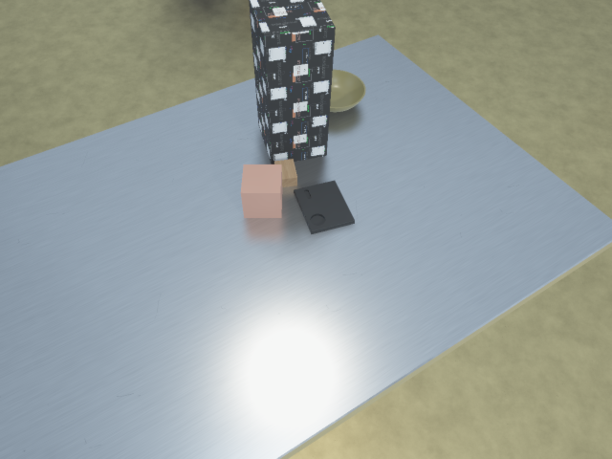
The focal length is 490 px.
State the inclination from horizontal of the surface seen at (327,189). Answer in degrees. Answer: 0
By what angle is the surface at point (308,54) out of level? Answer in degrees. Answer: 90
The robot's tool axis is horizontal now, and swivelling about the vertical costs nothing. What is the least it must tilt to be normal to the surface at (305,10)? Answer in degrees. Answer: 90
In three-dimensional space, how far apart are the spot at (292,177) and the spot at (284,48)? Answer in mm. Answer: 208
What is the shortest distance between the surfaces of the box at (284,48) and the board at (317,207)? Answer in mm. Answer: 65
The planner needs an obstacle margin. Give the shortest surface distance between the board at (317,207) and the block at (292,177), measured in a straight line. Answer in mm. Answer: 14
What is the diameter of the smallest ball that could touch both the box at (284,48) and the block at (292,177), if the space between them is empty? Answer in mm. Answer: 9
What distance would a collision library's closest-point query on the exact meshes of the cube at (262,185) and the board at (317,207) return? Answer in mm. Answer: 19
